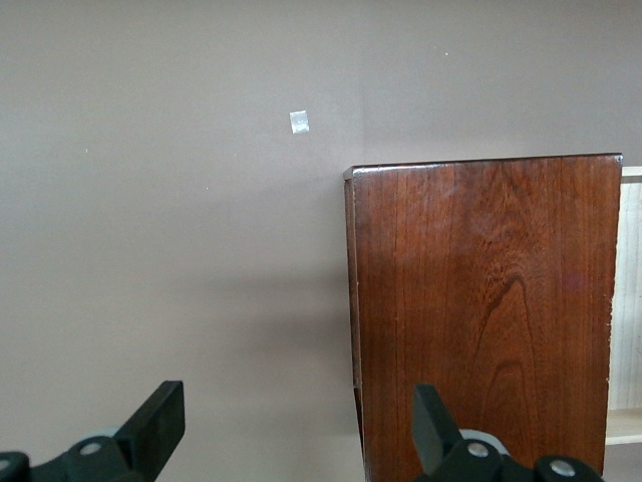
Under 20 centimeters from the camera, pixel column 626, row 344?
No.

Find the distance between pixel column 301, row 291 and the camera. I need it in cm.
59.9 centimeters.

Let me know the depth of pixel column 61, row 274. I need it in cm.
59.6 centimeters.

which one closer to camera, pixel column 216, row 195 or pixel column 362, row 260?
Pixel column 362, row 260.

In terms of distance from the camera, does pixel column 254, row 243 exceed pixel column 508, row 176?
Yes.

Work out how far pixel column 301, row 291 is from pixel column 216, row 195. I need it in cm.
19.3 centimeters.

